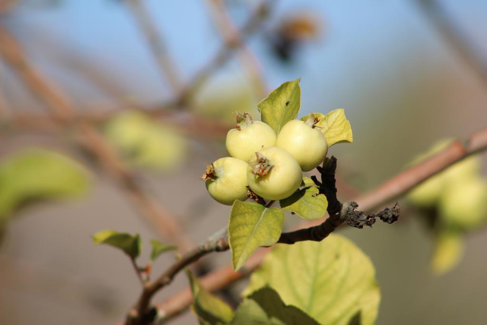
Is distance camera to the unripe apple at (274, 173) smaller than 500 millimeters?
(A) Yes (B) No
A
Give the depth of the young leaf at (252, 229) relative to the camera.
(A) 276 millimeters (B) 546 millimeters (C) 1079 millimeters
A
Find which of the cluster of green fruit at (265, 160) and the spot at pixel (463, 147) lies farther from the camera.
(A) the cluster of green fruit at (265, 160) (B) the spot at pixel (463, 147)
B
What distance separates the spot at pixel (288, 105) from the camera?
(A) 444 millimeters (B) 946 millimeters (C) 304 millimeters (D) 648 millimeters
C
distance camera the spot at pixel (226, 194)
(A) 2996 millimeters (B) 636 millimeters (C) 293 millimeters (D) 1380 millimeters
C
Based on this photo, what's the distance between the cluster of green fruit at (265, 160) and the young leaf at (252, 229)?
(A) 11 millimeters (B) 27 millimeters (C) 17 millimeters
B
